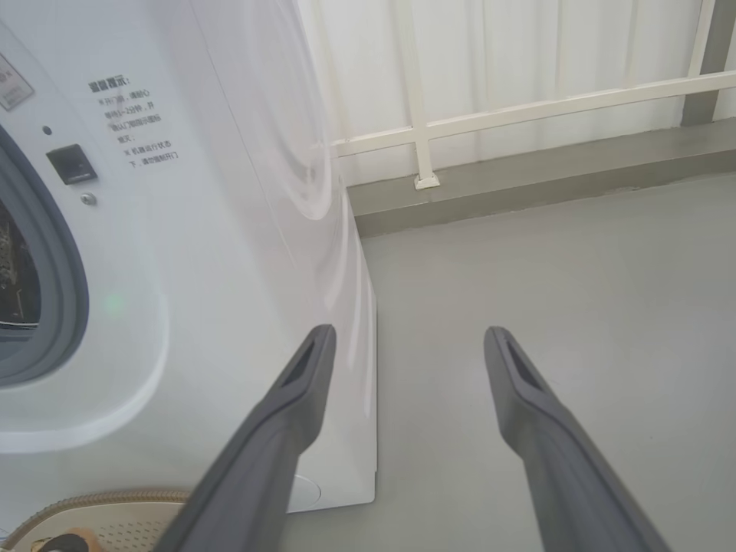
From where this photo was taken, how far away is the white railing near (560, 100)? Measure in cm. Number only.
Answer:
104.4
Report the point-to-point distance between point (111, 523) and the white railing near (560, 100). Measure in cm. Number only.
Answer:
130.0
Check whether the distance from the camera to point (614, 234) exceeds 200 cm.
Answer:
nope
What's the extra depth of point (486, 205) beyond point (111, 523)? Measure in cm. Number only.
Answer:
63.3
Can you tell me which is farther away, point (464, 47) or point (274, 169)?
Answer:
point (464, 47)
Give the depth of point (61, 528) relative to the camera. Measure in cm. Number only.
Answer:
42.5
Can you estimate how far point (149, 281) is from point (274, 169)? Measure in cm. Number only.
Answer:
12.7
